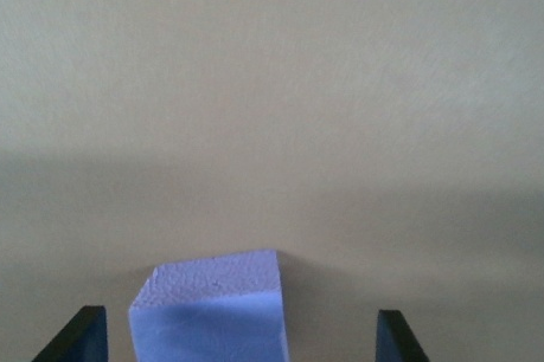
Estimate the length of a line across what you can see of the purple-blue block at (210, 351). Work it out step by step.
Real size ≈ 5.4 cm
Opposite edges: (139, 360), (286, 342)
Size in pixels = √((286 - 139)² + (360 - 342)²) = 148 px
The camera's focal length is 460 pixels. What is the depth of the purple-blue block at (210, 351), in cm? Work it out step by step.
Distance from the camera = focal length · real size / size in pixels = 460 · 5.4 / 148 = 16.8 cm
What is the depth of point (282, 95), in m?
0.220
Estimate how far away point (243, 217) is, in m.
0.224
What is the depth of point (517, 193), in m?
0.227
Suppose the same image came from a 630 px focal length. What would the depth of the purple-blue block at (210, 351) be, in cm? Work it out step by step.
Distance from the camera = focal length · real size / size in pixels = 630 · 5.4 / 148 = 23.0 cm
